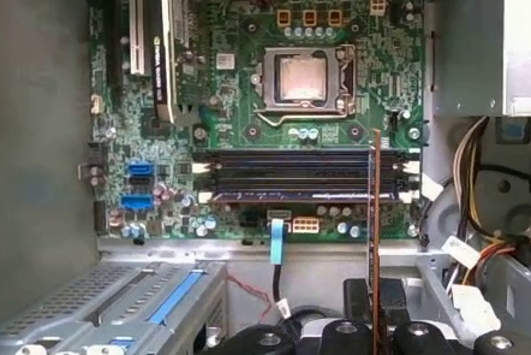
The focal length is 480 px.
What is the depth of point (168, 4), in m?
0.27
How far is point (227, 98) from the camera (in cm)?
35.0
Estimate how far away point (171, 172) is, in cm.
35.4
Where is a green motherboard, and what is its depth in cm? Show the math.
Position in the image: (293, 24)
Endpoints: (92, 71), (423, 73)
Apparent size = √((423 − 92)² + (73 − 71)²) = 331 px
True size ≈ 24.4 cm
Depth = focal length × true size / apparent size = 480 × 24.4 / 331 = 35.4 cm
